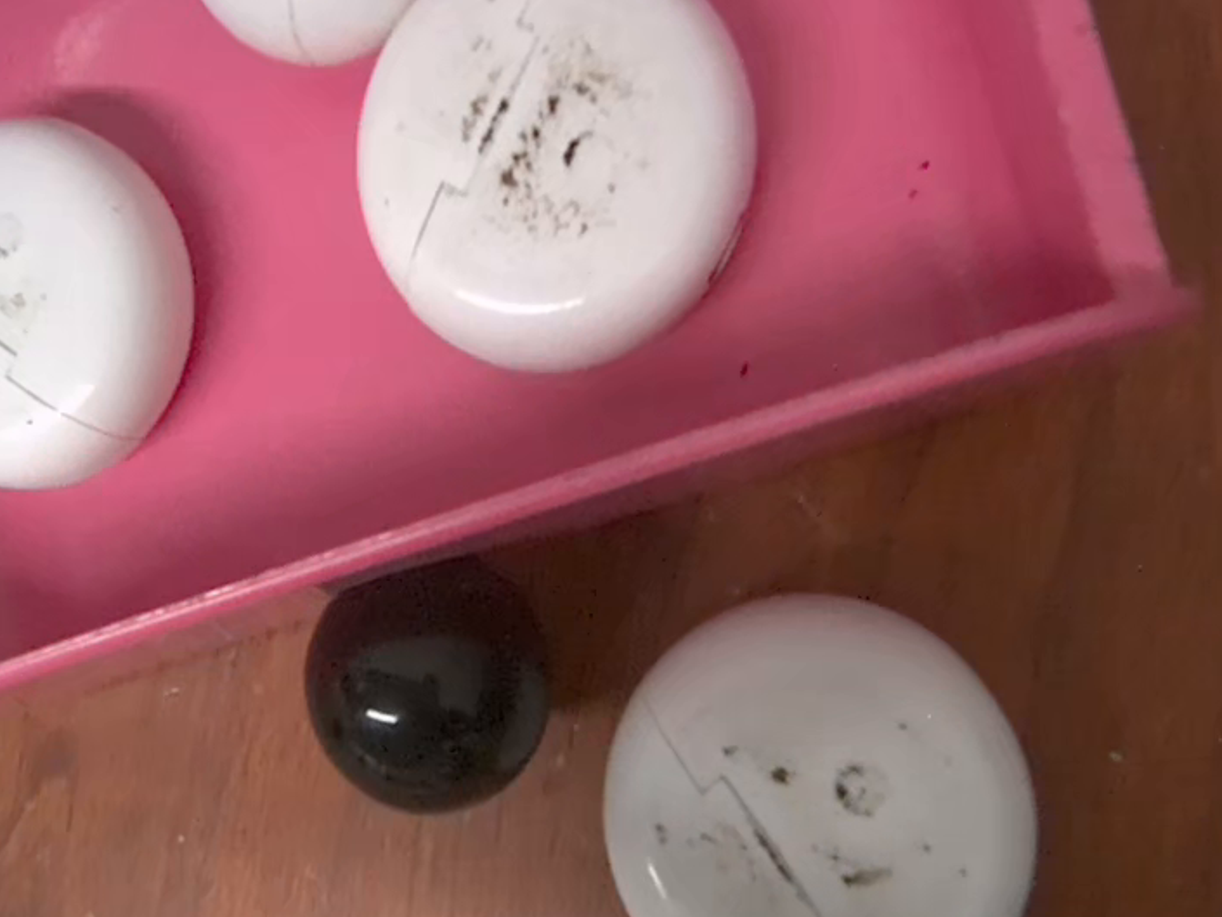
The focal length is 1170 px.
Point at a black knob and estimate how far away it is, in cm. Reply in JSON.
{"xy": [425, 669], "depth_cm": 13.7}
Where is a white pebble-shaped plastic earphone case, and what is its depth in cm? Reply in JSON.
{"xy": [817, 777], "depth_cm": 13.2}
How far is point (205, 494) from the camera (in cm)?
17.7
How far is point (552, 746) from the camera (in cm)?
16.4
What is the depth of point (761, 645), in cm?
13.7
